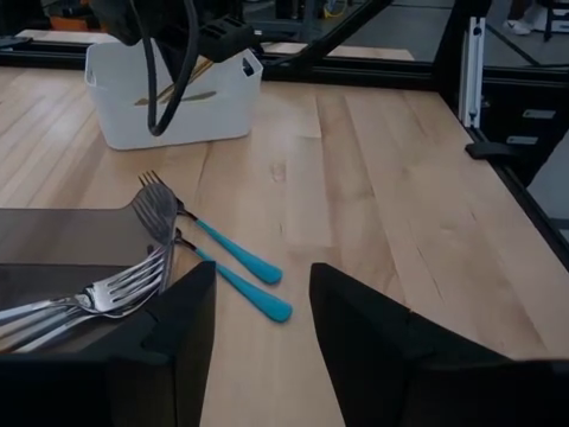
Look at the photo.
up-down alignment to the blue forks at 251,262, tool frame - down 9 centimeters
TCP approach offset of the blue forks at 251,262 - 19 centimeters
